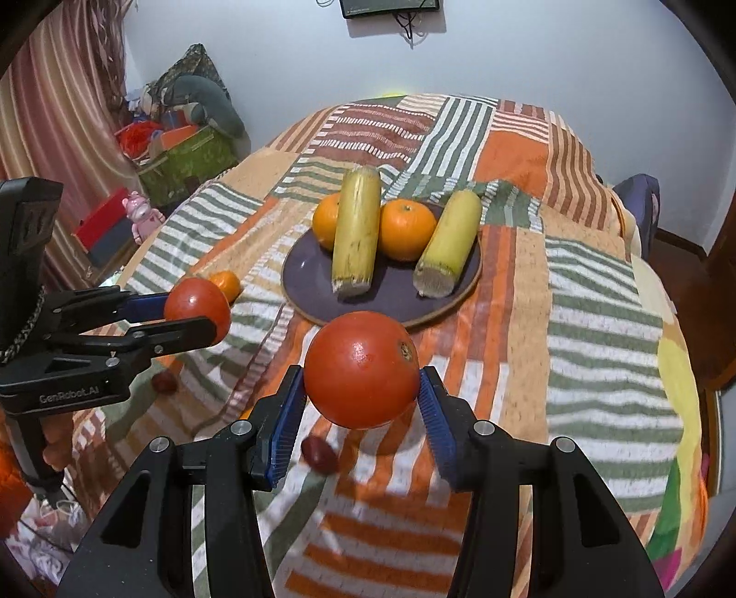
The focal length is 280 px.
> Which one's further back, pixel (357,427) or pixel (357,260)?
pixel (357,260)
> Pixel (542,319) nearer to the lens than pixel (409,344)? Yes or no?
no
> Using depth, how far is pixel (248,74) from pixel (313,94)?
about 0.403 m
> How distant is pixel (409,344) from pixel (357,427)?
about 0.040 m
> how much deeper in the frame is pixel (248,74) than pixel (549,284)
about 0.829 m
